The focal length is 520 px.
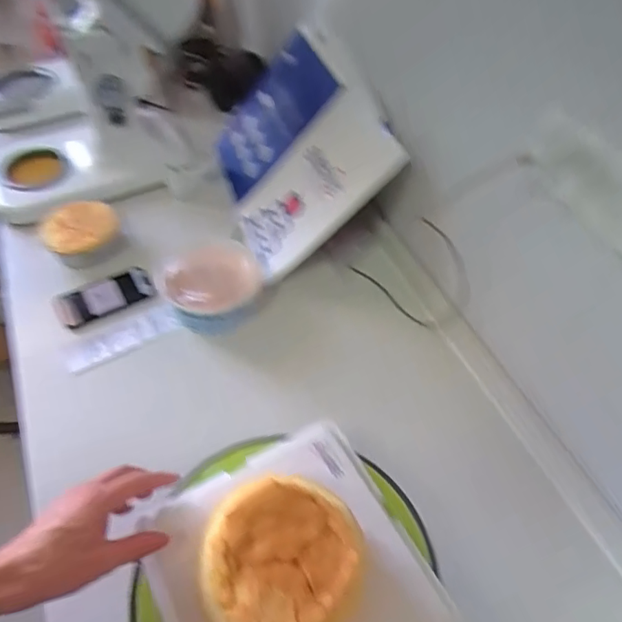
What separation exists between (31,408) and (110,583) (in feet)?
1.049

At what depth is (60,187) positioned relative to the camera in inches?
39.22

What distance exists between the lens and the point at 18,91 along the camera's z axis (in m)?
1.214

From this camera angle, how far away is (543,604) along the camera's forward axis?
60.6 centimetres

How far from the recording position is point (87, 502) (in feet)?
1.413

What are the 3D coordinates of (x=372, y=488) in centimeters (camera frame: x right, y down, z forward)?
(6.5, 18.9, 55.5)

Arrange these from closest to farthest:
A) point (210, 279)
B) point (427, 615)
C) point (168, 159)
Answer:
point (427, 615), point (210, 279), point (168, 159)

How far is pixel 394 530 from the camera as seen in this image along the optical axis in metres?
0.536

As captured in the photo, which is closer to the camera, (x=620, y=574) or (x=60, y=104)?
(x=620, y=574)

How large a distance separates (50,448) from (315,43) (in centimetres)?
87.8

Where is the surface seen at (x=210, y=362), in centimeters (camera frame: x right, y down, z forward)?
(-15.9, 8.1, 82.8)

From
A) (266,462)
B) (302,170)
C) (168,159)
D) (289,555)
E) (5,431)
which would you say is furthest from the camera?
(5,431)

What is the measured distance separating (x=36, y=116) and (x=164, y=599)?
106.7 cm

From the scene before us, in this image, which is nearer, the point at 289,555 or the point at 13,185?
the point at 289,555

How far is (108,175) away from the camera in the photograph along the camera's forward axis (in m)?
1.017

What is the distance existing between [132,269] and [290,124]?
0.412m

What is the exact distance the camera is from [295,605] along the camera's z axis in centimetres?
42.3

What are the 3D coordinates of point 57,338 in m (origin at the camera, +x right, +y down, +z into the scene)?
(-0.400, 0.043, 0.824)

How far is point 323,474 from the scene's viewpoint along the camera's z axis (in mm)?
559

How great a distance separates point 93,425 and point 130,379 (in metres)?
0.088

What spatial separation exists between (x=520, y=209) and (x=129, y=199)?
766 mm

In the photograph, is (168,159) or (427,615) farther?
(168,159)

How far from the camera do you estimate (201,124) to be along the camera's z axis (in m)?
1.205
